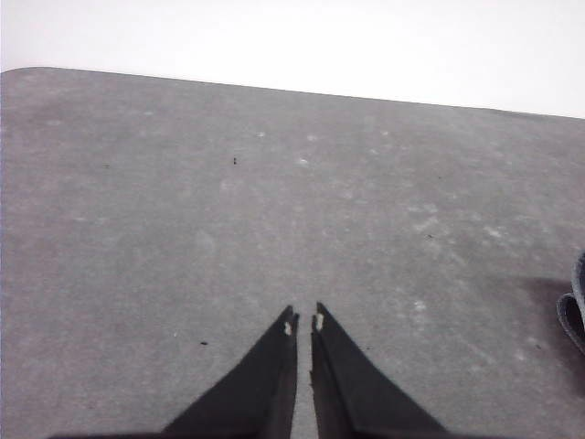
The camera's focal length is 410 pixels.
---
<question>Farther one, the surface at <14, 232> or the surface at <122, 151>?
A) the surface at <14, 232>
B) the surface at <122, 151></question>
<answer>B) the surface at <122, 151></answer>
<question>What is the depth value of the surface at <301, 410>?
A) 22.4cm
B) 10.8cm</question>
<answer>A) 22.4cm</answer>
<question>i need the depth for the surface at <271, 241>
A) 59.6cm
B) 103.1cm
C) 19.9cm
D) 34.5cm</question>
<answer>D) 34.5cm</answer>
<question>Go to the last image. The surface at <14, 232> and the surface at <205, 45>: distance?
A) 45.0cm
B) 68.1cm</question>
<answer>A) 45.0cm</answer>
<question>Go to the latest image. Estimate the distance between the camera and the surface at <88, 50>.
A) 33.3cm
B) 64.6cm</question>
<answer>B) 64.6cm</answer>
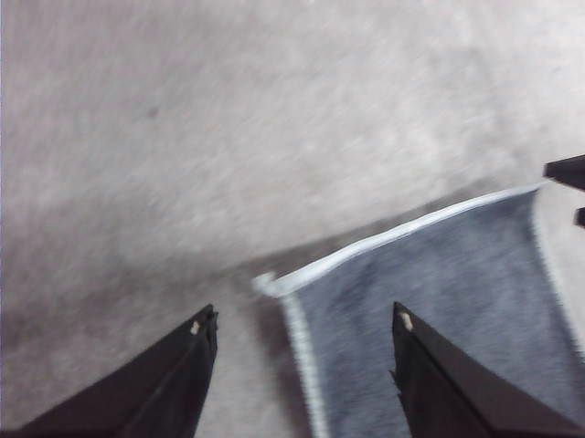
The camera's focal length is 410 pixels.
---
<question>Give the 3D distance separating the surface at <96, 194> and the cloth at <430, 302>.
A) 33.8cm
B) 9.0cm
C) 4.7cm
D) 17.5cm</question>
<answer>D) 17.5cm</answer>
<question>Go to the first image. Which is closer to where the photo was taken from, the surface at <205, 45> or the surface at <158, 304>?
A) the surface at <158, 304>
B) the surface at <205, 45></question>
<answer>A) the surface at <158, 304></answer>
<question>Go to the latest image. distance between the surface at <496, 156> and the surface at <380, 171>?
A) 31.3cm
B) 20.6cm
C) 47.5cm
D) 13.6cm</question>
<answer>D) 13.6cm</answer>
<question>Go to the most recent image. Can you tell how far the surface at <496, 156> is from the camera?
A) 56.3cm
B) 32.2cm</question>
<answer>B) 32.2cm</answer>
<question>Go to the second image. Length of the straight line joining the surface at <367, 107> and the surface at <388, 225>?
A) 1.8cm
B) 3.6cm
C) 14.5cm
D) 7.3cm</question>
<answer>D) 7.3cm</answer>
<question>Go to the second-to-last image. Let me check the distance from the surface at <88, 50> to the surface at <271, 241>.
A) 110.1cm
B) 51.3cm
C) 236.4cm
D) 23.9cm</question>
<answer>B) 51.3cm</answer>
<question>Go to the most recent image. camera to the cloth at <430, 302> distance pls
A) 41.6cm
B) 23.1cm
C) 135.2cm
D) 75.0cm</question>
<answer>B) 23.1cm</answer>
